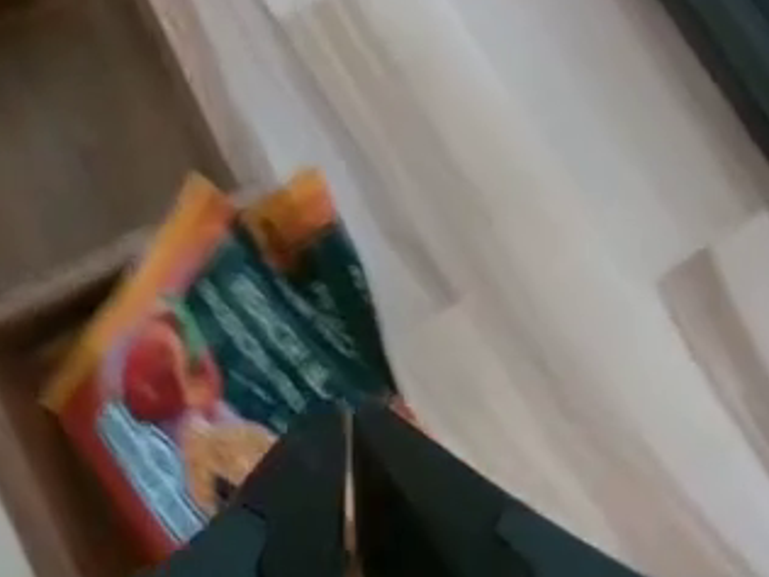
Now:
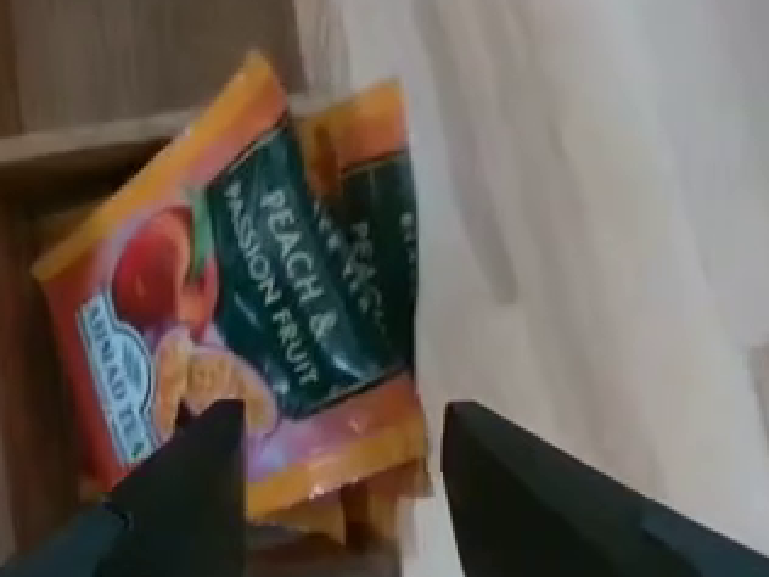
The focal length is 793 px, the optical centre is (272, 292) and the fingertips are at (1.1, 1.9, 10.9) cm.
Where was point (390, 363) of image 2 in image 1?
[379, 390]
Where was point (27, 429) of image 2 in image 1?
[80, 533]
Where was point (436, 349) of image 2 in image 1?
[408, 364]
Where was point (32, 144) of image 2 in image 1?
[21, 298]
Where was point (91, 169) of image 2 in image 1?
[71, 303]
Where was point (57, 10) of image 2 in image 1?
out of view
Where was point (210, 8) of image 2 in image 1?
[130, 138]
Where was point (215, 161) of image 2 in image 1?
[182, 269]
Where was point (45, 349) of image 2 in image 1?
[72, 465]
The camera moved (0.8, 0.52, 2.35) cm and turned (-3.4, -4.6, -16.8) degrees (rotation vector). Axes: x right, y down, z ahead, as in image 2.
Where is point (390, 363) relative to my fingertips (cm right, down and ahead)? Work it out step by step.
Same point in image 1: (379, 390)
Lens distortion: small
Without the rotation = (379, 390) rotated by (3.4, 4.6, 16.8) degrees = (416, 380)
Shift in x = 416 - 390 = 26 px
Pixels from centre = 416 - 272 = 144 px
Depth = (focal length * move right - pixels from centre * move ahead) / shift = (793 * 0.8 - 144 * 2.35) / 26 = (634.4 - 338.4) / 26 = 296 / 26 = 11.4 cm
Right of the camera = (x - centre x) * depth / focal length = (390 - 272) * 11.4 / 793 = 1.7 cm
Down from the camera = (y - centre y) * depth / focal length = (363 - 292) * 11.4 / 793 = 1.0 cm
Offset = (right, down, depth) - fingertips = (1.7, 1.0, 11.4) - (1.1, 1.9, 10.9) = (0.6, -0.9, 0.5) cm
If I closed now, would that point be between the fingertips? maybe
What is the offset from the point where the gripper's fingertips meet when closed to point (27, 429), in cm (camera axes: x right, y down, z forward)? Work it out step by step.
Same point in image 1: (80, 533)
Lens distortion: small
Without the rotation = (80, 533) rotated by (3.4, 4.6, 16.8) degrees = (95, 425)
Shift in x = 95 - 27 = 68 px
Pixels from centre = 95 - 272 = -177 px
Depth = (focal length * move right - pixels from centre * move ahead) / shift = (793 * 0.8 - (-177) * 2.35) / 68 = (634.4 - (-415.95)) / 68 = 1050.35 / 68 = 15.4 cm
Right of the camera = (x - centre x) * depth / focal length = (27 - 272) * 15.4 / 793 = -4.8 cm
Down from the camera = (y - centre y) * depth / focal length = (429 - 292) * 15.4 / 793 = 2.7 cm
Offset = (right, down, depth) - fingertips = (-4.8, 2.7, 15.4) - (1.1, 1.9, 10.9) = (-5.9, 0.8, 4.5) cm
If I closed now, would that point be between the fingertips? no
